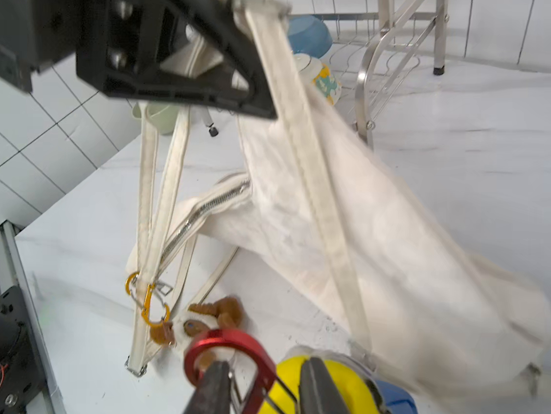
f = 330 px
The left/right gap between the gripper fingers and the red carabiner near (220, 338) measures 13 mm left.
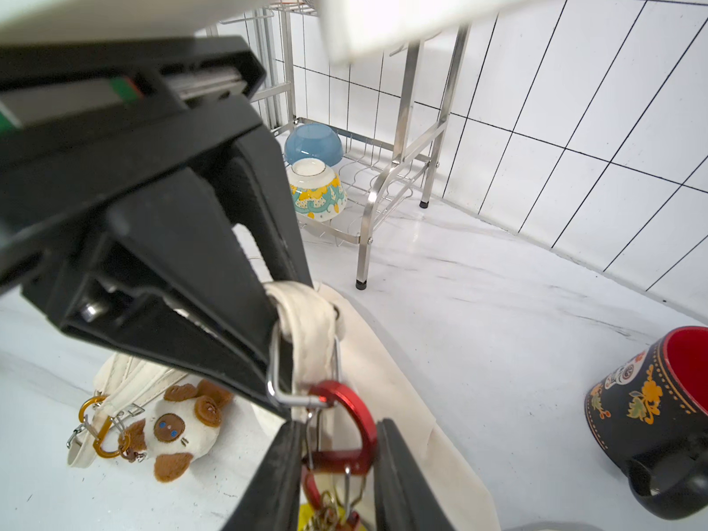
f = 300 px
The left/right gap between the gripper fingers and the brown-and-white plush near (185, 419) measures 139 mm left.
